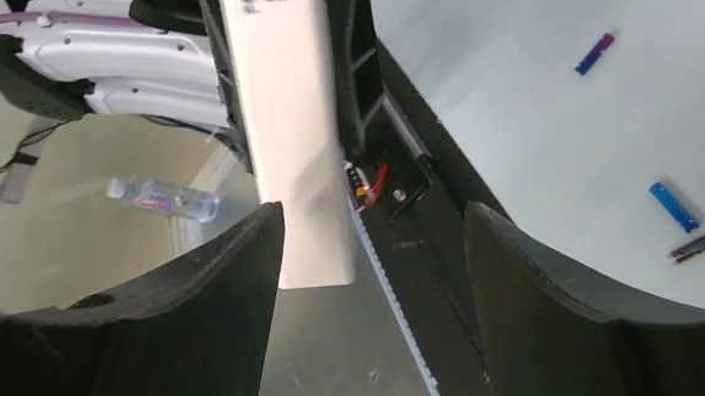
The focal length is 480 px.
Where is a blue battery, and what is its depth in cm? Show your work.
Pixel: (674, 205)
Edges: (654, 184), (694, 228)
Apparent span = sqrt((694 - 654)^2 + (228 - 184)^2) = 59 px
True span: about 4.2 cm
Distance = focal length * true span / apparent span = 480 * 4.2 / 59 = 34.2 cm
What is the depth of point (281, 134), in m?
0.154
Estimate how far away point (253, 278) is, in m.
0.111
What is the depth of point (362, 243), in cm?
59.0
